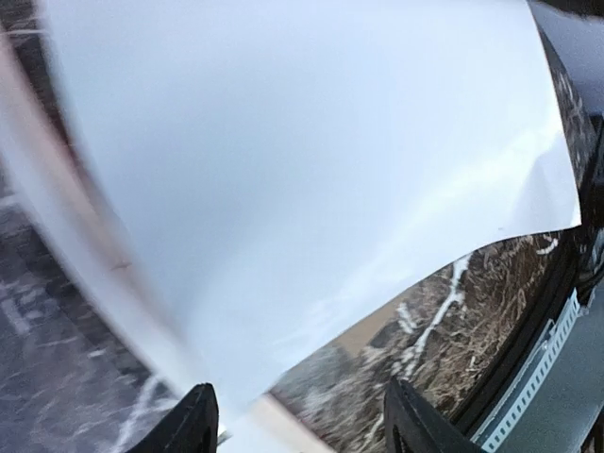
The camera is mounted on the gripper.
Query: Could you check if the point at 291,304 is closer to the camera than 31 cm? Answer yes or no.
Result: yes
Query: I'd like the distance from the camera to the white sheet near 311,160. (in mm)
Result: ~202 mm
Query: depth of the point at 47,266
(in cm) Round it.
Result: ~16 cm
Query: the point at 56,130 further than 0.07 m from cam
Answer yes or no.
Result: yes
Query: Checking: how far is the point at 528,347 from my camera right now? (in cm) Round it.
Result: ~28 cm
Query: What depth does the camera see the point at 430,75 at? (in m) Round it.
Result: ~0.23 m
